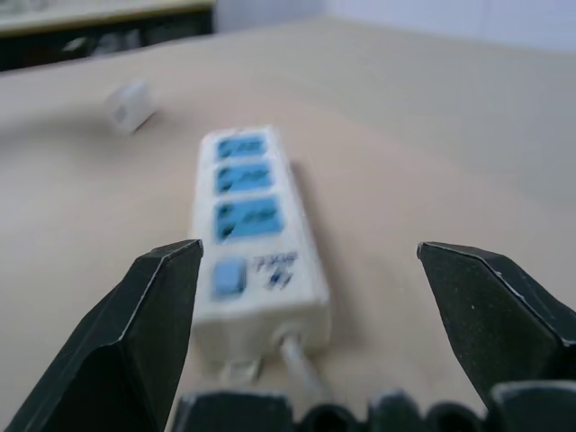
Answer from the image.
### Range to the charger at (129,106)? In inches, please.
It's 13.7 inches away.

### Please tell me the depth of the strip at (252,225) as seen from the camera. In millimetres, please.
That's 177 millimetres.

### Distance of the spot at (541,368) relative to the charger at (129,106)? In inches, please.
approx 14.7 inches

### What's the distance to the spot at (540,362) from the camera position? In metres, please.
Around 0.060 metres.

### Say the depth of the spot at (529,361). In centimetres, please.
Its depth is about 6.3 centimetres.

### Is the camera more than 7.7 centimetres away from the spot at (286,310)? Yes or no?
Yes

